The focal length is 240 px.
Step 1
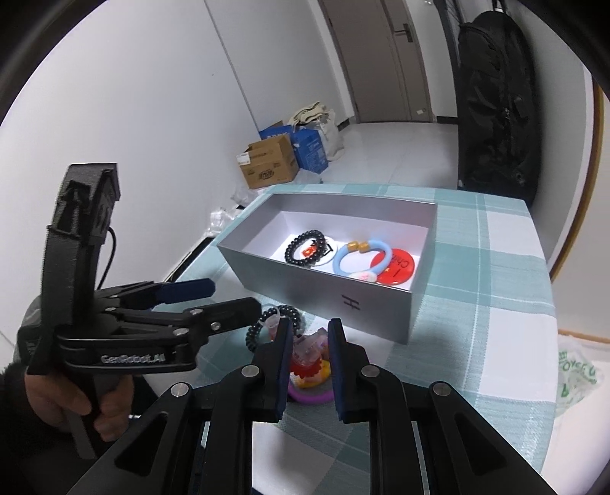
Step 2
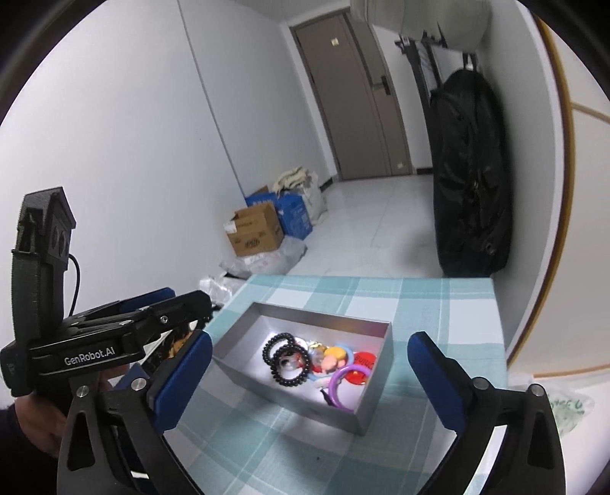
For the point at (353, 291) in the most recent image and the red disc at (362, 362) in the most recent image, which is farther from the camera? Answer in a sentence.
Of the point at (353, 291) in the most recent image and the red disc at (362, 362) in the most recent image, the camera is farther from the point at (353, 291) in the most recent image.
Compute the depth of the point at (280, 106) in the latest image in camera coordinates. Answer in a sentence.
Seen from the camera, the point at (280, 106) in the latest image lies at a depth of 1677mm.
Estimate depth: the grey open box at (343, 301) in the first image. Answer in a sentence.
The range from the camera to the grey open box at (343, 301) in the first image is 157mm.
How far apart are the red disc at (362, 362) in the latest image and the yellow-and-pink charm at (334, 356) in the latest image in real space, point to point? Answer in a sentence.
The distance of the red disc at (362, 362) in the latest image from the yellow-and-pink charm at (334, 356) in the latest image is about 32mm.
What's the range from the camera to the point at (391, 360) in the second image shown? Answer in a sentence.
The camera is separated from the point at (391, 360) in the second image shown by 222mm.
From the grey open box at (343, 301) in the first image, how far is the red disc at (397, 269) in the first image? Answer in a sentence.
A straight line from the grey open box at (343, 301) in the first image to the red disc at (397, 269) in the first image would be 73mm long.
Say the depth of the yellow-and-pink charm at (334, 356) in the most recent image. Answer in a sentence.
The distance from the camera to the yellow-and-pink charm at (334, 356) in the most recent image is 236mm.
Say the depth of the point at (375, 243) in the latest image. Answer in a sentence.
The depth of the point at (375, 243) in the latest image is 1263mm.
